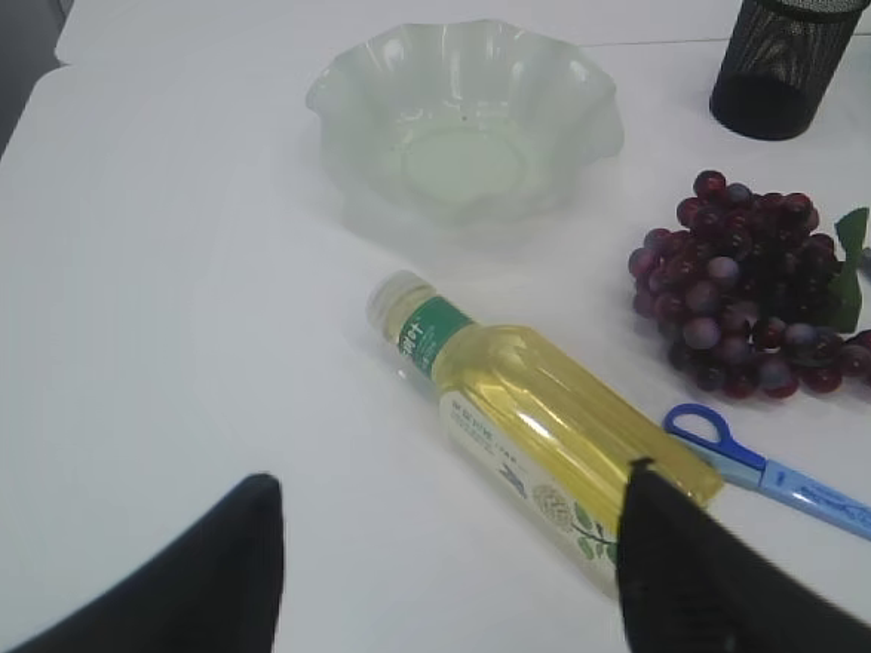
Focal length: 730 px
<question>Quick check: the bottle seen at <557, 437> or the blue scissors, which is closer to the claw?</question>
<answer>bottle</answer>
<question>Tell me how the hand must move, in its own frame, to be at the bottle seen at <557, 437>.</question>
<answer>52 mm to the right; 95 mm down; 200 mm forward</answer>
